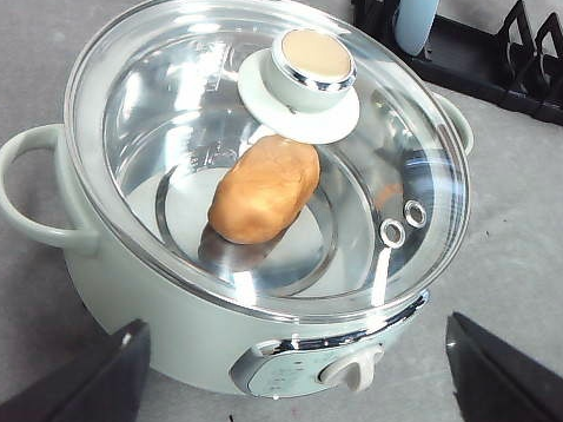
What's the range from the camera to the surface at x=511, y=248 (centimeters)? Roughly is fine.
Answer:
The depth is 51 centimeters.
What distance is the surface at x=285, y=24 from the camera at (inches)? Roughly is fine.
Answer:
About 15 inches.
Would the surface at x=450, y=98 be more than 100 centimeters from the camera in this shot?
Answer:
No
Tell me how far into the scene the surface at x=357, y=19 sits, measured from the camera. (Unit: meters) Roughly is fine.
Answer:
0.64 meters or so.
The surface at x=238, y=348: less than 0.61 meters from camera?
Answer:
Yes
